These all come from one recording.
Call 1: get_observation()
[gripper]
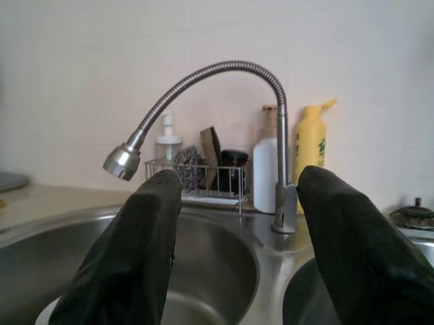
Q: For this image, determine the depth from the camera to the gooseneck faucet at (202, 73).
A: 14.6 in, roughly.
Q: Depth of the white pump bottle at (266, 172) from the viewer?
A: The camera is 18.6 in from the white pump bottle at (266, 172).
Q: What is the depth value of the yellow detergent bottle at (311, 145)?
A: The camera is 17.9 in from the yellow detergent bottle at (311, 145).
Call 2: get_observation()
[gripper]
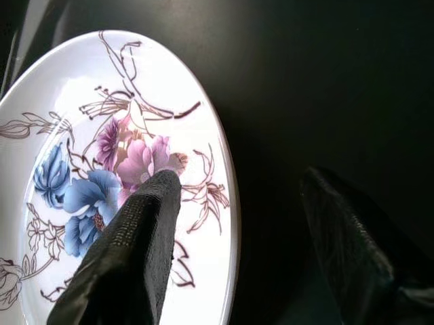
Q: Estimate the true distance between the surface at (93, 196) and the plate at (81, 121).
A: About 2.0 in.
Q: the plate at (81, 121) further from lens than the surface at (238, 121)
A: yes
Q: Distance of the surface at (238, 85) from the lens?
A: It's 5.9 in away.
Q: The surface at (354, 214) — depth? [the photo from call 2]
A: I'd say 2.7 in.
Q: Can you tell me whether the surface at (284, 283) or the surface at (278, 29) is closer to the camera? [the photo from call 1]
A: Going with the surface at (284, 283).
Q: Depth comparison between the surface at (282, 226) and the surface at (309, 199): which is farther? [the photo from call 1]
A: The surface at (282, 226) is further.
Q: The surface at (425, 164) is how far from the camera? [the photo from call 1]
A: Looks like 17.5 in.
